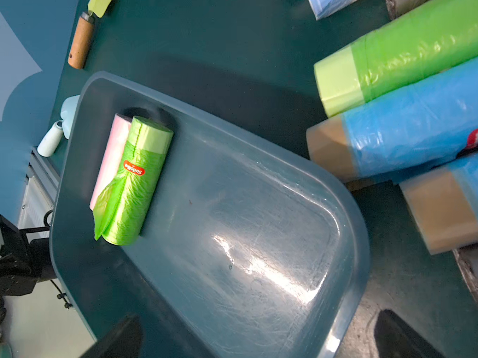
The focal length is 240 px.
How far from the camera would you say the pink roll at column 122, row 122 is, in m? I'd say 0.296 m.
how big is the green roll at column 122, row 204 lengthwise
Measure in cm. That's around 14.8 cm.
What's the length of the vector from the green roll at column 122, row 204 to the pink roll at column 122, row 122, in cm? Roughly 9.6 cm in a straight line.
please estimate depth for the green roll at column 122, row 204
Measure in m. It's roughly 0.283 m from the lens.
